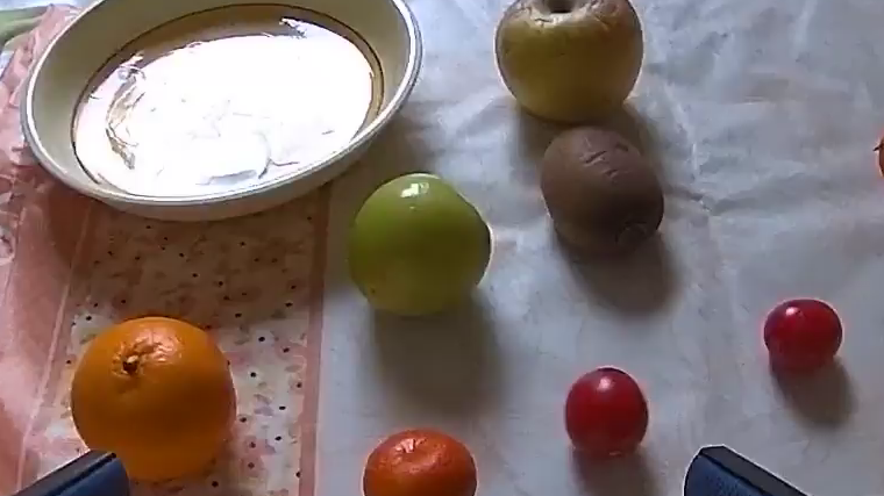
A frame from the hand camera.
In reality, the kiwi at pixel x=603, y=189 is 5 centimeters wide.
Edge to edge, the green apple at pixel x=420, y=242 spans 6 centimeters.
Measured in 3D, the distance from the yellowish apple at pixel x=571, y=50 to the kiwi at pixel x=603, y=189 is 8 centimeters.
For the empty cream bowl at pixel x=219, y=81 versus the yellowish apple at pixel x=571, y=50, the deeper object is the empty cream bowl.
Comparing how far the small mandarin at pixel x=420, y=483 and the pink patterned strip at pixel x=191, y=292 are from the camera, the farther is the pink patterned strip.
